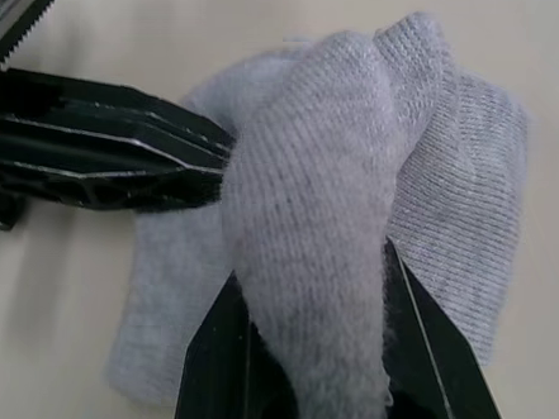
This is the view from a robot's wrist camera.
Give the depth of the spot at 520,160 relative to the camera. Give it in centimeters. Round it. 11cm
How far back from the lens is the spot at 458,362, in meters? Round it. 0.06m
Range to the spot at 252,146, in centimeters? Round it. 7cm
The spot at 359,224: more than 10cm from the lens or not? nope
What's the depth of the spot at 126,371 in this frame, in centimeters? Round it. 13cm
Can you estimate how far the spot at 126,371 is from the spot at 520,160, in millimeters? 109mm
